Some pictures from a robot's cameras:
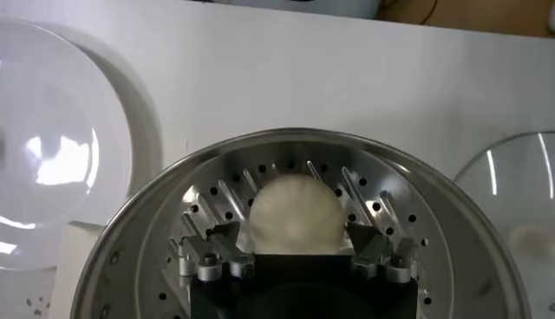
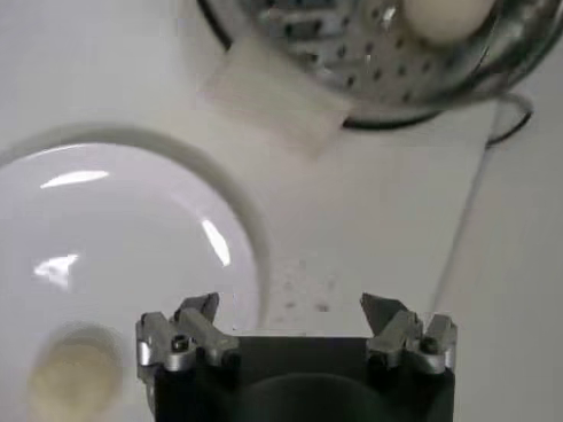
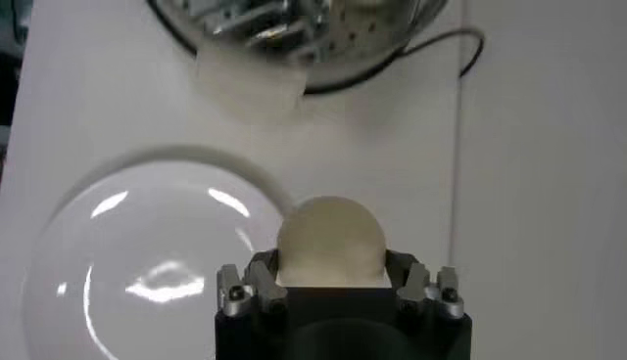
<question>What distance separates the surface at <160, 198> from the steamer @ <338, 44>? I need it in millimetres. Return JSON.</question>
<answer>{"estimate_mm": 282}</answer>
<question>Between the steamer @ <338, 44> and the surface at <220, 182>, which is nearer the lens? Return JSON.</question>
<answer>{"estimate": "steamer @ <338, 44>"}</answer>
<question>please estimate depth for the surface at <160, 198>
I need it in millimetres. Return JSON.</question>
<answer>{"estimate_mm": 402}</answer>
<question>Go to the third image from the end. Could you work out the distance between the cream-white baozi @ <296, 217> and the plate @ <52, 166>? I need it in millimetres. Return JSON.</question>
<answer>{"estimate_mm": 363}</answer>
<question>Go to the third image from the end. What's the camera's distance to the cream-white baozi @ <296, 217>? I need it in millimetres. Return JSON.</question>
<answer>{"estimate_mm": 229}</answer>
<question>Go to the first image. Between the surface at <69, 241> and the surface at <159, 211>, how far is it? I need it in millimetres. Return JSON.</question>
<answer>{"estimate_mm": 64}</answer>
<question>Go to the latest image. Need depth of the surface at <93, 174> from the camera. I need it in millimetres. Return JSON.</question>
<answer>{"estimate_mm": 397}</answer>
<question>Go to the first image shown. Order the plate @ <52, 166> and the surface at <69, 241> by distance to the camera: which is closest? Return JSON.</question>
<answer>{"estimate": "surface at <69, 241>"}</answer>
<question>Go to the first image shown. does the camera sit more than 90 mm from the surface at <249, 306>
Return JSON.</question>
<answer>{"estimate": true}</answer>
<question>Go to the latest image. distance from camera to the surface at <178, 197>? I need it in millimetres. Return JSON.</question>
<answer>{"estimate_mm": 407}</answer>
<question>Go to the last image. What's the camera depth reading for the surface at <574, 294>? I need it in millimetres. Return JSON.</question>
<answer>{"estimate_mm": 340}</answer>
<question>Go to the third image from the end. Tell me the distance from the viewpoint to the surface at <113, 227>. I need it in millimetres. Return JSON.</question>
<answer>{"estimate_mm": 177}</answer>
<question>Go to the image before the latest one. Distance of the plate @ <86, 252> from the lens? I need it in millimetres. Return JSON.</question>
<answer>{"estimate_mm": 382}</answer>
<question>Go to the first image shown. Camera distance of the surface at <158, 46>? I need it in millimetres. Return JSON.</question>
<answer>{"estimate_mm": 371}</answer>
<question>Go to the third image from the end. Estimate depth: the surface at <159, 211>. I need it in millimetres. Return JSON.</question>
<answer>{"estimate_mm": 239}</answer>
